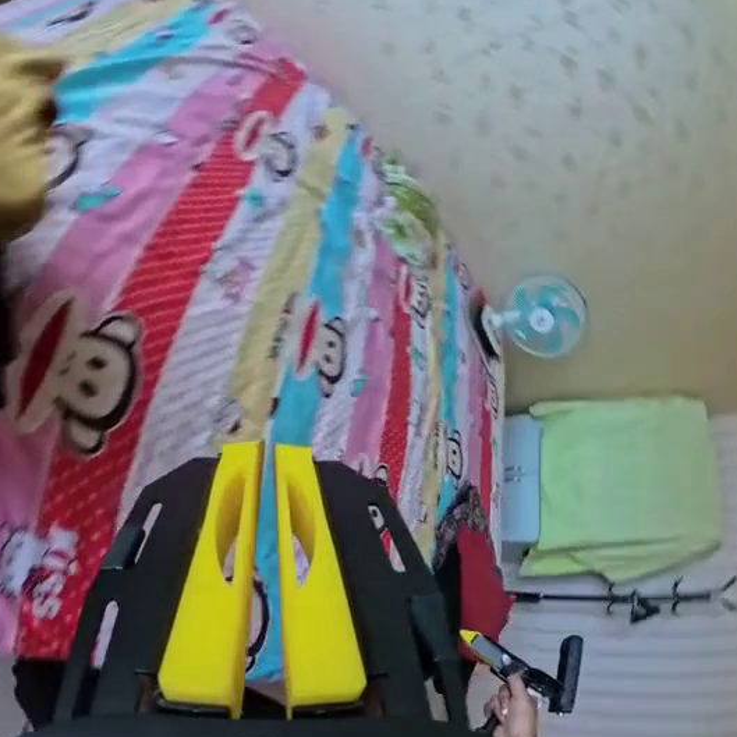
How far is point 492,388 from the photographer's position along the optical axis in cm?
152.9

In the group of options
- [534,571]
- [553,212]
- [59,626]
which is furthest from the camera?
[534,571]

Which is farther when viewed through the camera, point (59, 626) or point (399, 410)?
point (399, 410)

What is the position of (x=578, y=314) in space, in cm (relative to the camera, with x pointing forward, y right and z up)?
(136.7, 76.5, 22.0)

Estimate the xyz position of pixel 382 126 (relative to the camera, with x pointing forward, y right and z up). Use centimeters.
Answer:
(120.2, 8.1, 79.4)

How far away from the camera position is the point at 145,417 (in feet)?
1.370

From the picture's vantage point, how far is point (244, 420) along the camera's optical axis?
0.548m

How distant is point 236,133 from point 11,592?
0.843 metres

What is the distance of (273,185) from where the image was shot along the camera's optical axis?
2.459ft

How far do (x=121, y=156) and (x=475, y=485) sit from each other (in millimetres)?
1179

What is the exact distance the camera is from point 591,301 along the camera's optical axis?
1.651 metres

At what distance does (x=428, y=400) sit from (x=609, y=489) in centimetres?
144.9

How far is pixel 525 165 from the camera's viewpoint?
124.1 cm

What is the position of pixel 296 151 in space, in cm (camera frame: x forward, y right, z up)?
(85.2, -14.1, 51.0)

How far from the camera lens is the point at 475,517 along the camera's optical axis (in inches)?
42.96

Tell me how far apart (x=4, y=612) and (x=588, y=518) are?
2253mm

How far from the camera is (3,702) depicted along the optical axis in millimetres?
378

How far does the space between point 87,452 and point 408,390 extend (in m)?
0.755

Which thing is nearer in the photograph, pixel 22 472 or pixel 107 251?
pixel 22 472

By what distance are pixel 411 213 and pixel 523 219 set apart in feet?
1.674

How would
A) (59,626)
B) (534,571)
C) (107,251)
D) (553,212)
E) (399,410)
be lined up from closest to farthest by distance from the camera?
(59,626)
(107,251)
(399,410)
(553,212)
(534,571)

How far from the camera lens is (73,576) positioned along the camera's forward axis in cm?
28.3

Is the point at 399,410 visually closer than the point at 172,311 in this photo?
No
